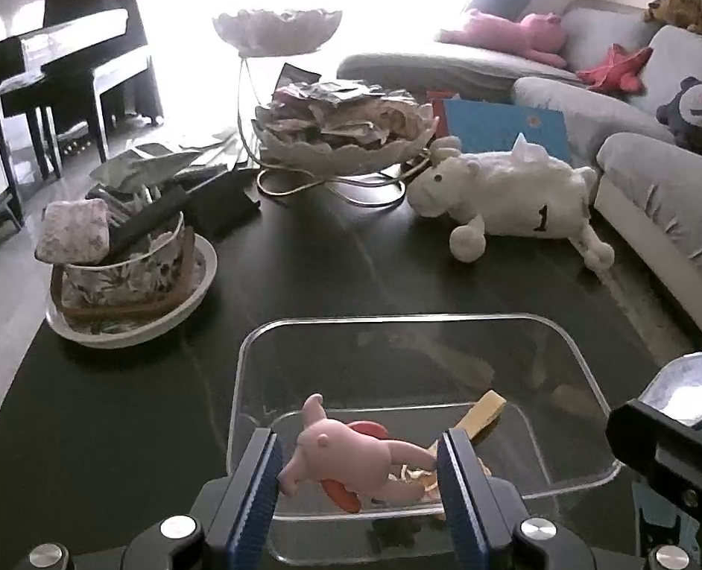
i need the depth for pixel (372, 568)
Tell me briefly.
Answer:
The depth is 26.4 cm.
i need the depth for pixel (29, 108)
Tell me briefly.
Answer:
The depth is 163.3 cm.
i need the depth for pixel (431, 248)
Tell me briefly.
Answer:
The depth is 58.2 cm.
